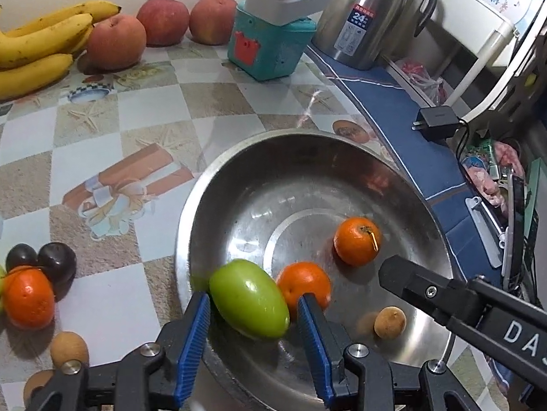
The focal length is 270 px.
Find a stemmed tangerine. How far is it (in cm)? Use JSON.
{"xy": [357, 241], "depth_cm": 18.3}
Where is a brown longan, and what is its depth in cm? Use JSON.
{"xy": [69, 349], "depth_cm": 11.4}
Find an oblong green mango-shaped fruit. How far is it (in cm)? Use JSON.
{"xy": [249, 299], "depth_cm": 13.8}
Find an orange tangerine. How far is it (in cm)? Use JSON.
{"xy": [28, 299], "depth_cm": 10.8}
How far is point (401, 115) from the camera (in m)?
0.36
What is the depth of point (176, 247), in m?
0.15
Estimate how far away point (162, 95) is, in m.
0.24
